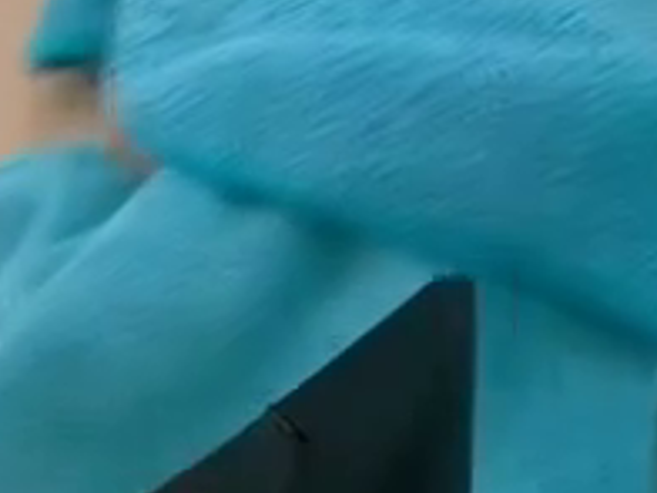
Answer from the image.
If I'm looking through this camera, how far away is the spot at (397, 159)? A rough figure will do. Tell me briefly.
About 16 cm.

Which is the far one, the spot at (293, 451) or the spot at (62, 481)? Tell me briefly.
It would be the spot at (62, 481).

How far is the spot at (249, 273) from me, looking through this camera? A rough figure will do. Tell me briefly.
The camera is 17 cm from the spot at (249, 273).

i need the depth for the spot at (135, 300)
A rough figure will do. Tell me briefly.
Roughly 16 cm from the viewpoint.

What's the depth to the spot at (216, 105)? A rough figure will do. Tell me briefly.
It's 17 cm away.

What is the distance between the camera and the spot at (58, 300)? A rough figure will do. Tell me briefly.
The depth is 16 cm.

